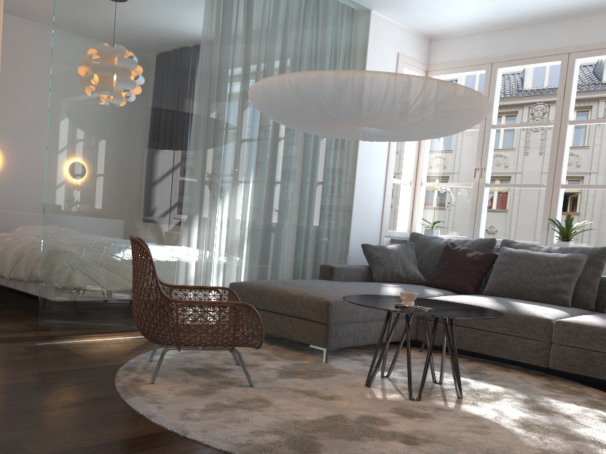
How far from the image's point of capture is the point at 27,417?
7.98 feet

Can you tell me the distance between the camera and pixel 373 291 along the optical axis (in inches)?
177

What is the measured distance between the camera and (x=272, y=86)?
11.9 feet

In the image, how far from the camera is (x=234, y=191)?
4837mm

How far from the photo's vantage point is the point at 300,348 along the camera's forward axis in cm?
440

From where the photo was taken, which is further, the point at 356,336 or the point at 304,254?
the point at 304,254

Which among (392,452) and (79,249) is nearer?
(392,452)

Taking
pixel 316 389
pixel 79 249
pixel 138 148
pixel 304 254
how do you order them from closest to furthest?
pixel 316 389 → pixel 79 249 → pixel 138 148 → pixel 304 254

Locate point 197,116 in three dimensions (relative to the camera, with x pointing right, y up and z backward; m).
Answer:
(-0.74, 0.77, -4.56)

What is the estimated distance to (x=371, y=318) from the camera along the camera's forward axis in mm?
4257

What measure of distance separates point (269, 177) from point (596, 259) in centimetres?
249

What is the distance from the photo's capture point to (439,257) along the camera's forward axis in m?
5.49

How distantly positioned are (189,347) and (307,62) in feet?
9.76

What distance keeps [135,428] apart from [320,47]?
3.84 m

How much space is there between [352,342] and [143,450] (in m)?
2.13

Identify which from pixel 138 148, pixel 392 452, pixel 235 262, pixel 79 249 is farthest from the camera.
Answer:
pixel 235 262

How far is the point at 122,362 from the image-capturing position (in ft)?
11.5

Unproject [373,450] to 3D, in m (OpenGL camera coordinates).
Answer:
(0.27, -0.85, -2.39)

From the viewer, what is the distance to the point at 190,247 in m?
4.57

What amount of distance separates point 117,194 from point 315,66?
2.11 metres

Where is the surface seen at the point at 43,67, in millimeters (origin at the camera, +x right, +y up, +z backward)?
(-2821, 1730, -7076)

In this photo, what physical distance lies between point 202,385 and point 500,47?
174 inches
